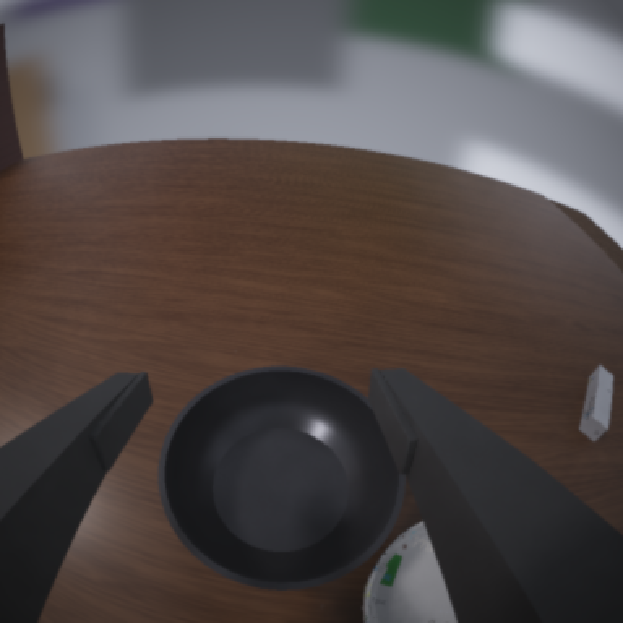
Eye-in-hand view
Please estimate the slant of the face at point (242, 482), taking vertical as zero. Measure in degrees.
90
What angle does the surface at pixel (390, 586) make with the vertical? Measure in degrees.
89
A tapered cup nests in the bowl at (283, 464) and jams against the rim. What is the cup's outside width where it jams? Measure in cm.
10.2
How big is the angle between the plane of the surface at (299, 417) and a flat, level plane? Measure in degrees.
44
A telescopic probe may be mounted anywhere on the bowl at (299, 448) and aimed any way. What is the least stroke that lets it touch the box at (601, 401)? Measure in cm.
18.1
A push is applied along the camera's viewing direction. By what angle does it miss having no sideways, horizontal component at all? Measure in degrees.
48
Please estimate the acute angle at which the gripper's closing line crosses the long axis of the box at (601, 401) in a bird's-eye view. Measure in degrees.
40
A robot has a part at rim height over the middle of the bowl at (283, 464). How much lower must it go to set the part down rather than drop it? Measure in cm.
3.3
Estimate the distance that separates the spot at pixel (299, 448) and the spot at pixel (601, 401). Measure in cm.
24.6
